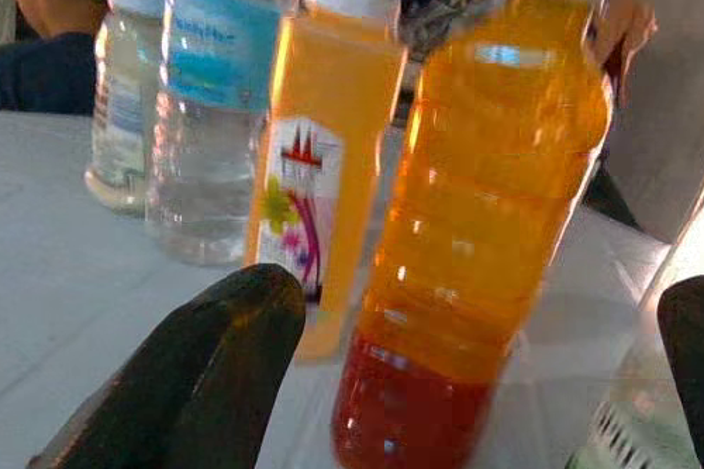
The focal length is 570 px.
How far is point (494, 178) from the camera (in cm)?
16.8
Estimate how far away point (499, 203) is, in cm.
16.9
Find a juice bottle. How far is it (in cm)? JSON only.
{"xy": [511, 104], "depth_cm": 16.0}
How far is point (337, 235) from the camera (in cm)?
24.3
